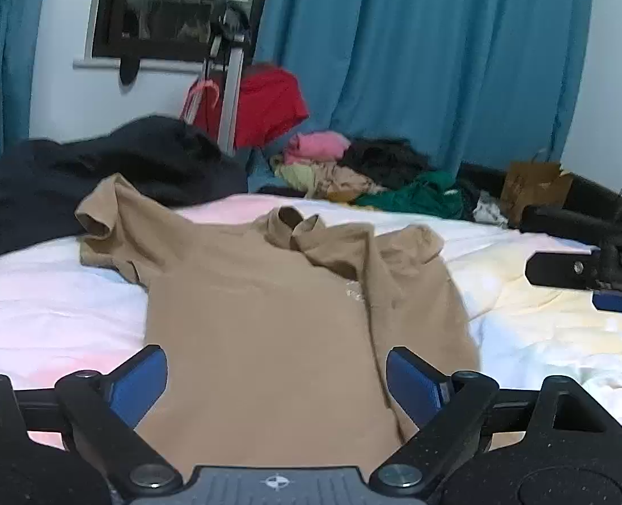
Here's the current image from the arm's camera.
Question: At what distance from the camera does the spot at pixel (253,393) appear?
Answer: 12.4 in.

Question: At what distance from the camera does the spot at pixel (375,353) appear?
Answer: 15.5 in.

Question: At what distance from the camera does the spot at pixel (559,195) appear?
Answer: 66.0 in.

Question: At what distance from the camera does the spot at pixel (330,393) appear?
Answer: 13.0 in.

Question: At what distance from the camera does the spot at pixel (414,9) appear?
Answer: 61.8 in.

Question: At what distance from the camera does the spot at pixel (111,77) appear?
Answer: 60.5 in.

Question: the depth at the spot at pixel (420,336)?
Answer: 16.8 in.

